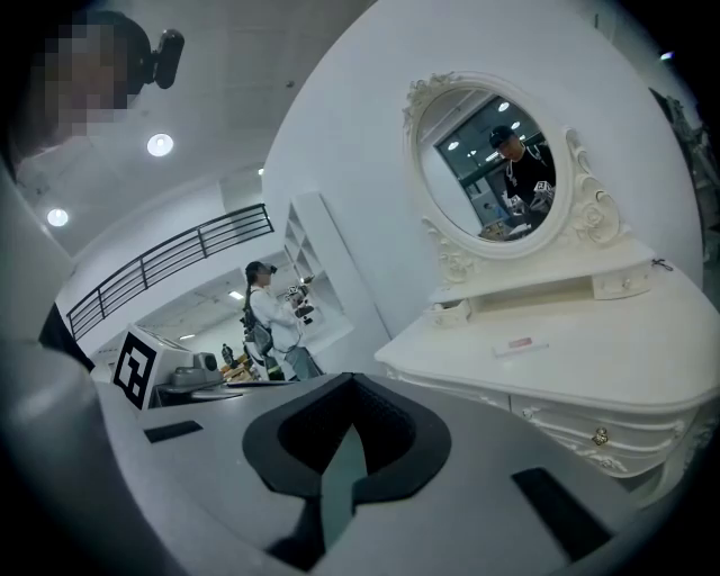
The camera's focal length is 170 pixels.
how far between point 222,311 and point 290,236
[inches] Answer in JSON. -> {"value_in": 141.3}
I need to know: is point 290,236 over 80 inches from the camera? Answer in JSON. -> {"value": false}
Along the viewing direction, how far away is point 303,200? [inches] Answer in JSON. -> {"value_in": 49.6}
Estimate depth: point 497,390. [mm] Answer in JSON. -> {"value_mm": 250}
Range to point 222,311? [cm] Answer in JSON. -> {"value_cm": 361.4}
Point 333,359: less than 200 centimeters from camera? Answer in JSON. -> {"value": true}
